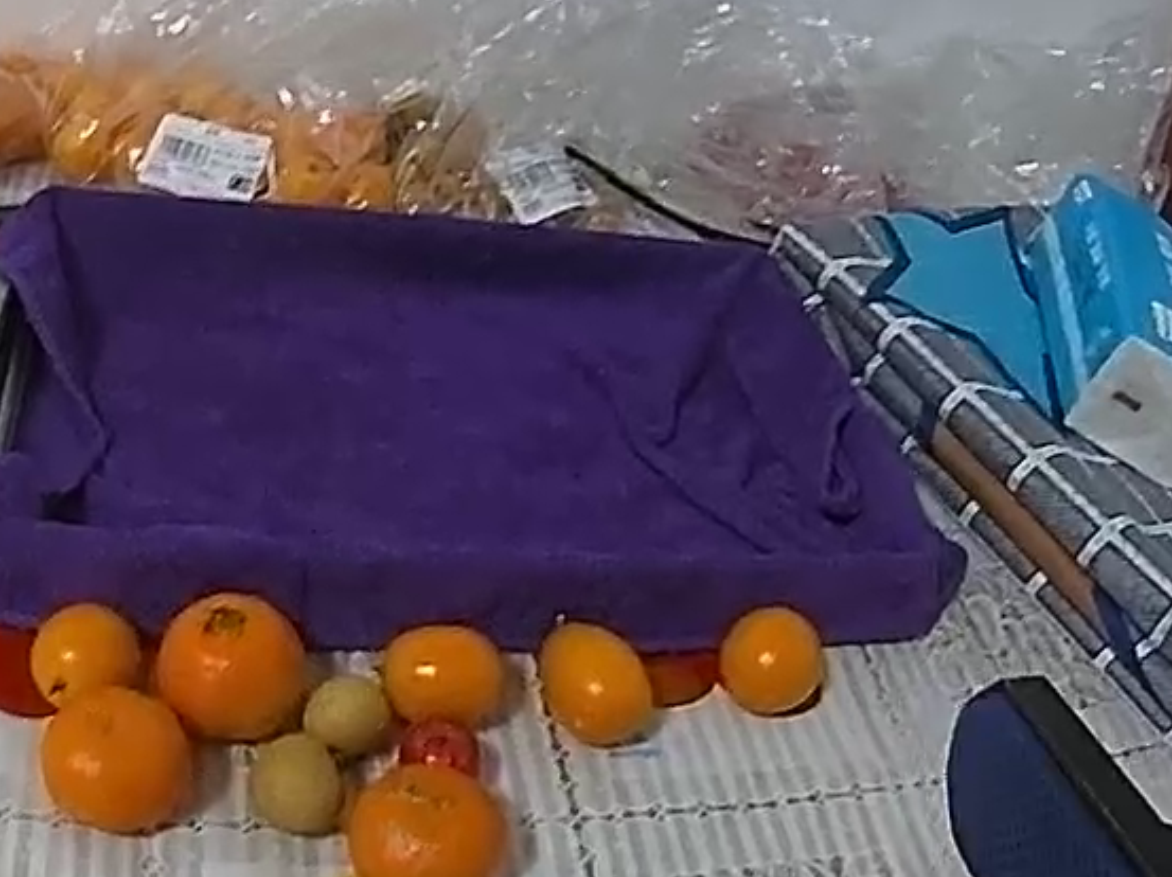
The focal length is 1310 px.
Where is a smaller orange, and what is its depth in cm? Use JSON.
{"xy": [439, 674], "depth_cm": 37.1}
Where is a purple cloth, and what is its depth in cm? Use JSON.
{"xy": [382, 426], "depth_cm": 49.2}
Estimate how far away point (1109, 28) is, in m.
0.748
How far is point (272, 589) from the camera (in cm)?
38.2
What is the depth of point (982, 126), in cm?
71.8
